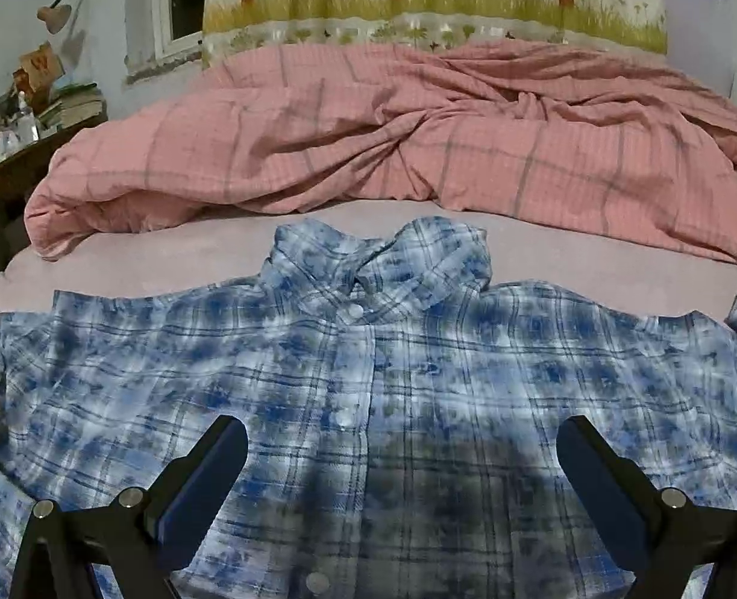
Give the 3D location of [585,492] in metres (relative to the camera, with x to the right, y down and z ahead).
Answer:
(0.057, 0.051, 0.076)

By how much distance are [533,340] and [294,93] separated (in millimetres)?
437

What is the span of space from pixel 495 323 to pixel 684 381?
164 mm

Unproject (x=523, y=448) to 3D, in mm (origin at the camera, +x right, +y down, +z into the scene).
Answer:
(90, 87, 191)

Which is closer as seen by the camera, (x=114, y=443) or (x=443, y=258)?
(x=114, y=443)

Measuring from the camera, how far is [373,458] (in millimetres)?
192

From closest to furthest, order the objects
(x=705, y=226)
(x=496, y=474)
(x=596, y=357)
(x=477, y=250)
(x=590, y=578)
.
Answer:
(x=590, y=578)
(x=496, y=474)
(x=596, y=357)
(x=477, y=250)
(x=705, y=226)

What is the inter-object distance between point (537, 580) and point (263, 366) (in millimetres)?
219

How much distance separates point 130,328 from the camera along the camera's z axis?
296 mm

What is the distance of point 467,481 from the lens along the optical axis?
6.96 inches

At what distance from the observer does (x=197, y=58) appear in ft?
3.103

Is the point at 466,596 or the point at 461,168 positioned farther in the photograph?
the point at 461,168

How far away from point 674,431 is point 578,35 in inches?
41.53

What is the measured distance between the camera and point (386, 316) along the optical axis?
0.282 meters

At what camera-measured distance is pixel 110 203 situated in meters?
0.477

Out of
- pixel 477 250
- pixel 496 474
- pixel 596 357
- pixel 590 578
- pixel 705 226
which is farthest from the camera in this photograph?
pixel 705 226

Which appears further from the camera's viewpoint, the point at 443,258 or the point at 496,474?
the point at 443,258

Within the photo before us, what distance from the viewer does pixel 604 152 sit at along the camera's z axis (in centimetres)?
36.5

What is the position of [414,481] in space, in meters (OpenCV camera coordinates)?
(0.023, 0.096, 0.180)

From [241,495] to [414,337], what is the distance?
16.5cm

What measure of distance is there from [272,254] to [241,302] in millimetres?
49

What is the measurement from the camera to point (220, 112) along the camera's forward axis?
0.428m

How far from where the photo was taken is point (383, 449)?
19.7cm
